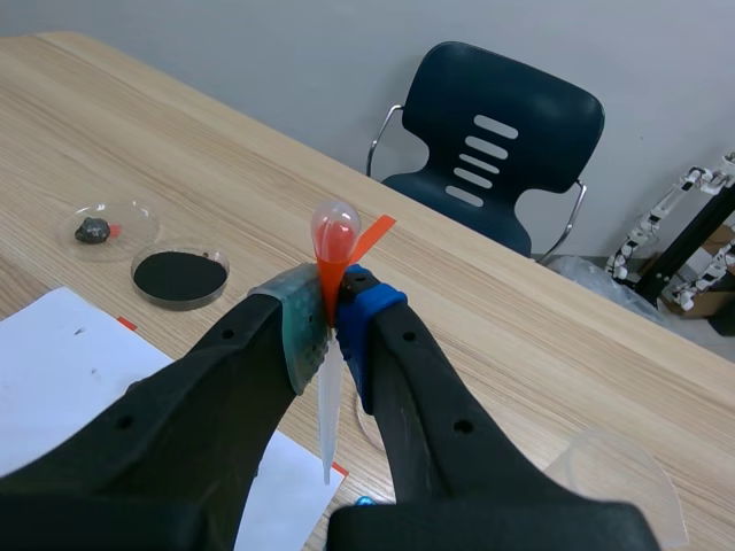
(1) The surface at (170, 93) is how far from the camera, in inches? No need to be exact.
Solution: approximately 27 in
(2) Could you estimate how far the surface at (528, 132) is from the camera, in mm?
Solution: approximately 1033 mm
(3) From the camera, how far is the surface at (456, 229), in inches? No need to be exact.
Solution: approximately 24 in
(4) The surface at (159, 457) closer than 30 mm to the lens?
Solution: no
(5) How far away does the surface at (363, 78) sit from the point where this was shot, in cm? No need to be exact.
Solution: approximately 115 cm
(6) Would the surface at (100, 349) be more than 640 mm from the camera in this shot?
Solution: no
